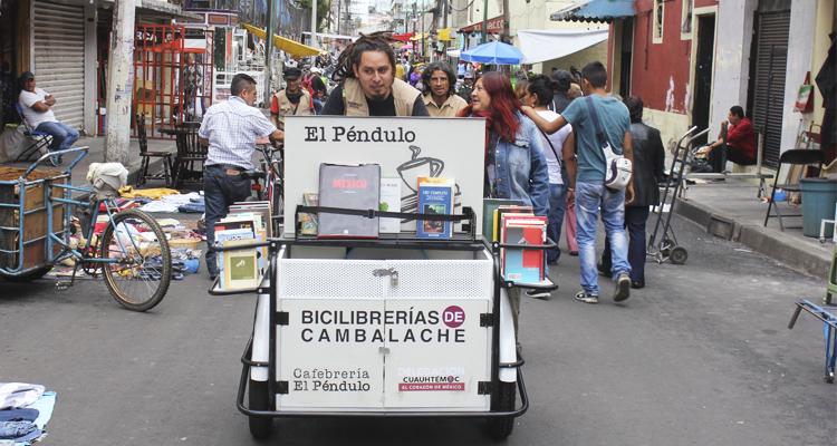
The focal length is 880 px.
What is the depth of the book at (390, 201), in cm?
412.5
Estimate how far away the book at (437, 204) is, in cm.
409.8
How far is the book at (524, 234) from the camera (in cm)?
414.1
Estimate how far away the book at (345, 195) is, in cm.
404.7
